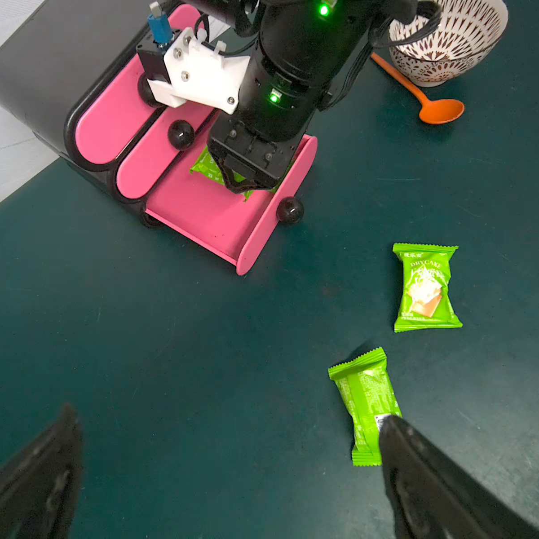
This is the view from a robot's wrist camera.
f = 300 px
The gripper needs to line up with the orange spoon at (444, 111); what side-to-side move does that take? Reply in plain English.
Approximately 24.6 cm to the right.
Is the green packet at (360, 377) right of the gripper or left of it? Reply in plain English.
Confirmed: right.
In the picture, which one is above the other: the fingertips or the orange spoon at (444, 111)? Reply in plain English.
The orange spoon at (444, 111) appears above the fingertips in the picture.
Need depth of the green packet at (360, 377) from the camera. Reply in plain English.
I'd estimate 26.7 cm.
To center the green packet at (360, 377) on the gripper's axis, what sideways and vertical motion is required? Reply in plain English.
Move the gripper 11.3 cm to the right and 11.7 cm down.
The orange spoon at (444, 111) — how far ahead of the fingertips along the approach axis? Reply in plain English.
Roughly 32.3 cm.
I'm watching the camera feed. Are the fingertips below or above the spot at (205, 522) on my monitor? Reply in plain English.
The fingertips appear above the spot at (205, 522) in the image.
